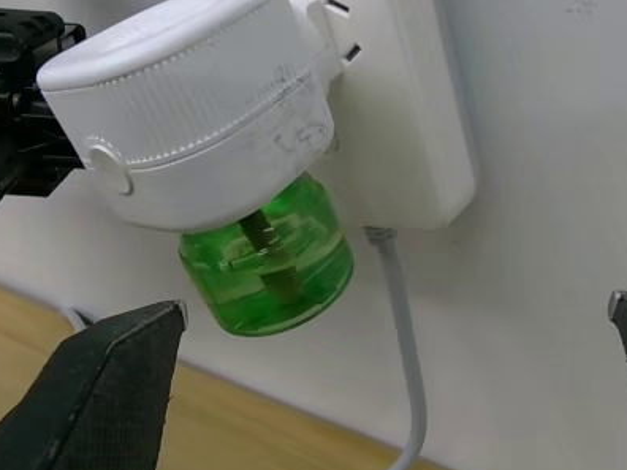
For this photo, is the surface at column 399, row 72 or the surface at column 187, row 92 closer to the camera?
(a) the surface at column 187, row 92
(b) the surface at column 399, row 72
a
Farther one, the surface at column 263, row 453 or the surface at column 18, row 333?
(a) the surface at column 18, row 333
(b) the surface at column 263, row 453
a
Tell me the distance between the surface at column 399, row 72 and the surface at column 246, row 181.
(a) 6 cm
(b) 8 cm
b
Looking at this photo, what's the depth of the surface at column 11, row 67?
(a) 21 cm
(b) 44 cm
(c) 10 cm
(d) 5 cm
a
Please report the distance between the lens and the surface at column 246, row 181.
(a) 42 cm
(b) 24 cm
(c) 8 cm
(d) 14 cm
d
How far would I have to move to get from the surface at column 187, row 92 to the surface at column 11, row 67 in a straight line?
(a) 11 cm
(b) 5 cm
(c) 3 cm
a
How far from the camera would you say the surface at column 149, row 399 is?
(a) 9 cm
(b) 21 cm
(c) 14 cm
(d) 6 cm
a
